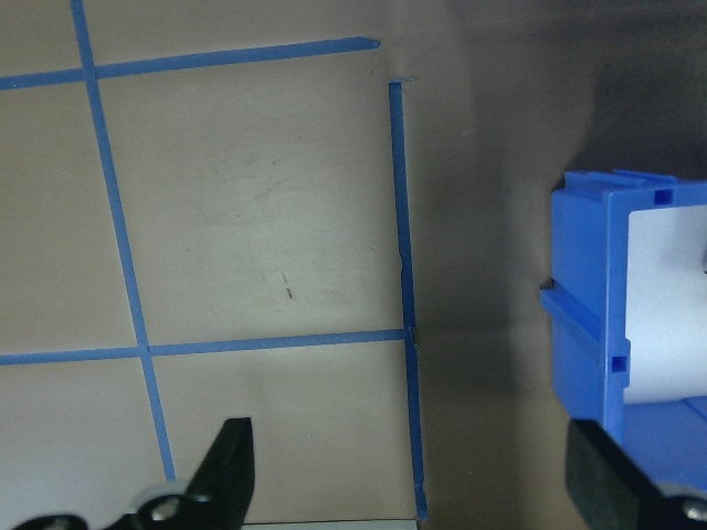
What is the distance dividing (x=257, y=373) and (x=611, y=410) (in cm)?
28.9

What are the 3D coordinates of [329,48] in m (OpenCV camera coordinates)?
(-0.022, -0.167, 0.391)

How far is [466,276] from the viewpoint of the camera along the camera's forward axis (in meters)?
0.43

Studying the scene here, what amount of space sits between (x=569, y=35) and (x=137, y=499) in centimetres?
56.0

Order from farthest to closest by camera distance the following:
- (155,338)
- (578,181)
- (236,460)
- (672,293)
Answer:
(155,338), (672,293), (578,181), (236,460)

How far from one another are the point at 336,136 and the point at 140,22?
17.3 centimetres

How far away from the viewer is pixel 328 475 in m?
0.48

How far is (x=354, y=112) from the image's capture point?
402mm

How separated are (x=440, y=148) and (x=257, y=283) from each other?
189 millimetres

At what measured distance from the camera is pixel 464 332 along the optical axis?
1.448ft

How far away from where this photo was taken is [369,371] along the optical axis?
0.46m

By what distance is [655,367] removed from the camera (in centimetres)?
42.6

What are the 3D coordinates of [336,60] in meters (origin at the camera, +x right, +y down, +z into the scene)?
(-0.017, -0.158, 0.393)

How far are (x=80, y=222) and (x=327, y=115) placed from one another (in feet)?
0.76

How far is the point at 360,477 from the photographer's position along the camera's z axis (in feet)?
1.58

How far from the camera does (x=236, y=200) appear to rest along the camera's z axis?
1.392ft

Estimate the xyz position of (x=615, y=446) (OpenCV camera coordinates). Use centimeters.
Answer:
(6.2, 4.3, 12.2)

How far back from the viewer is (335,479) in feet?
1.59

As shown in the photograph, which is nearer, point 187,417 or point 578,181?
point 578,181

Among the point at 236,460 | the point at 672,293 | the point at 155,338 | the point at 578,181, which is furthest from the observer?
the point at 155,338

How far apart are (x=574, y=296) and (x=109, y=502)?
18.73 inches

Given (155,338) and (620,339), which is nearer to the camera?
(620,339)

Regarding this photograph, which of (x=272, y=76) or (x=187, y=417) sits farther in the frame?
(x=187, y=417)
